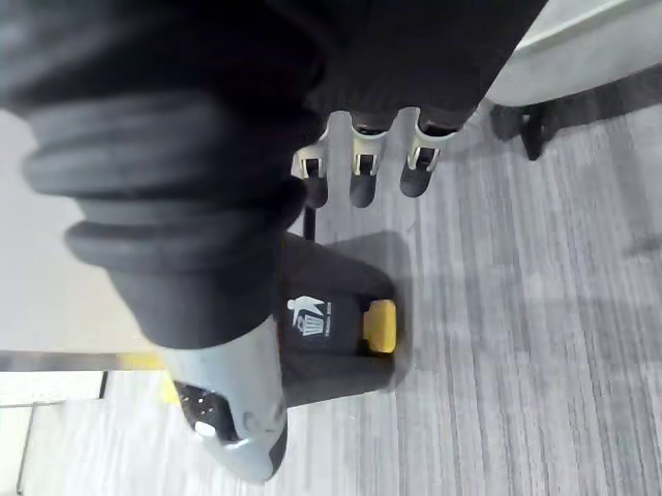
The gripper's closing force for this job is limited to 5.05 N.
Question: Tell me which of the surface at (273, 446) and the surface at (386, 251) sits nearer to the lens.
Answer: the surface at (273, 446)

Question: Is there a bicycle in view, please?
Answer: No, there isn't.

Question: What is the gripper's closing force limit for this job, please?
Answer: 5.05 N

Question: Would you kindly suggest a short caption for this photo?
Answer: Robot arm and gripper above an office floor

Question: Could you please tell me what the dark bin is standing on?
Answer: The grey streaked floor

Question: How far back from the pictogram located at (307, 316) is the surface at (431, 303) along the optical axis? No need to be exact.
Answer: 8 inches

